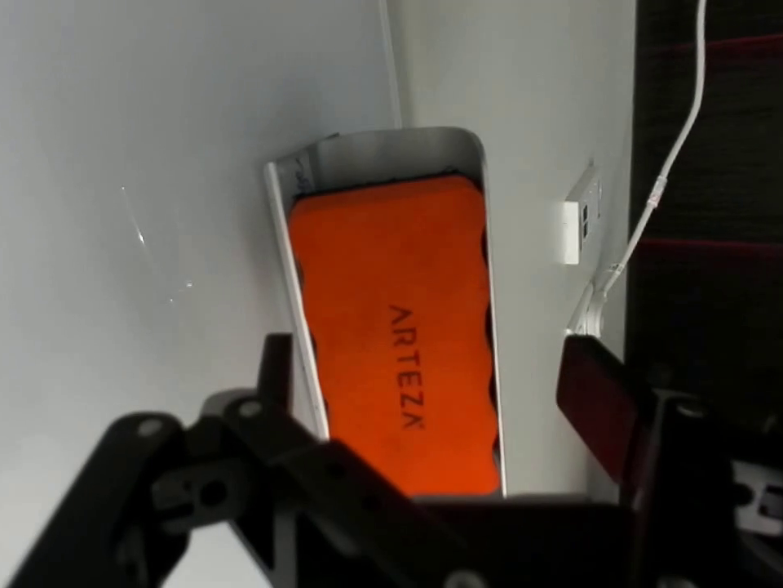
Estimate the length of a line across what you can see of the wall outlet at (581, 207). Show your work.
Actual span ≈ 8.8 cm
Edges: (581, 176), (581, 258)
Span in pixels = 258 - 176 = 82 px
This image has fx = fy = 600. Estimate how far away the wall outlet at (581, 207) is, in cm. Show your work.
Distance from the camera = focal length * actual span / span in pixels = 600 * 8.8 / 82 = 64.4 cm
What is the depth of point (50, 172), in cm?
13.6
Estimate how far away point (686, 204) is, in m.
1.009
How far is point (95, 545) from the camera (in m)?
0.084
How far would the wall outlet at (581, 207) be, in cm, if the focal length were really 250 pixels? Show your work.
Distance from the camera = focal length * actual span / span in pixels = 250 * 8.8 / 82 = 26.8 cm
